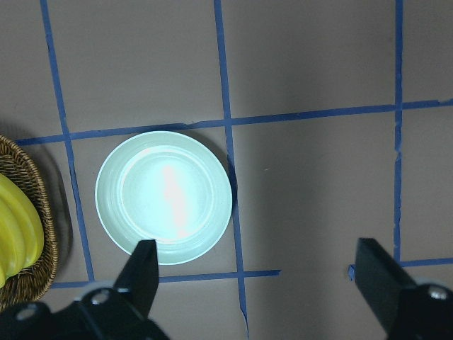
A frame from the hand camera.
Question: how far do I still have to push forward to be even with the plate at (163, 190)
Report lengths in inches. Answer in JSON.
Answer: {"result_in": 12.5}

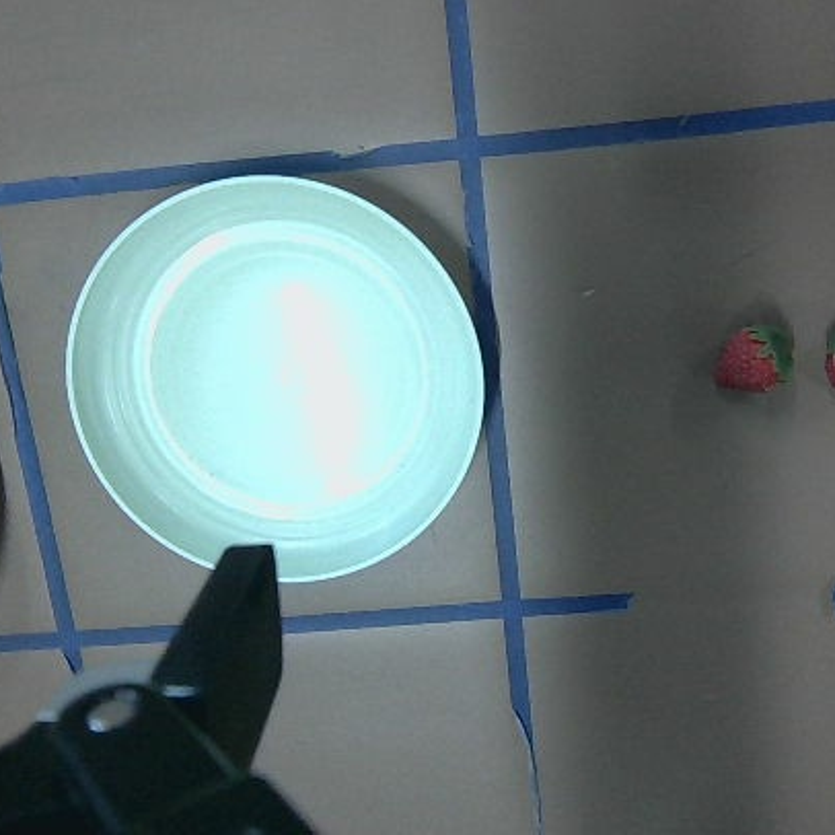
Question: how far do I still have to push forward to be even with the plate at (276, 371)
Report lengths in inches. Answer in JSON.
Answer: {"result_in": 11.8}

